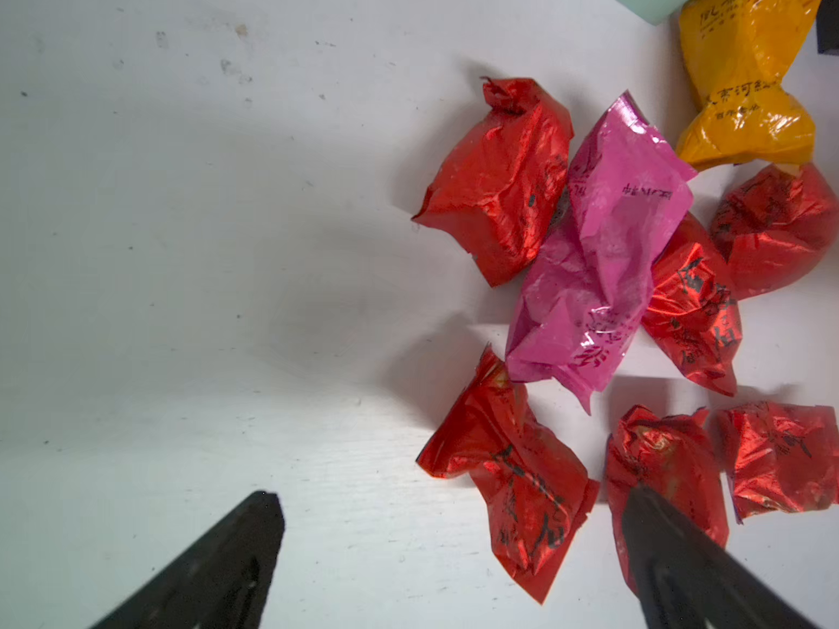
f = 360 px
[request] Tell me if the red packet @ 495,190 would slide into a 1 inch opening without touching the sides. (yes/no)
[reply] No.
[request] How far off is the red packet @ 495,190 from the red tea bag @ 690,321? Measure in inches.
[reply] The distance is about 4.7 inches.
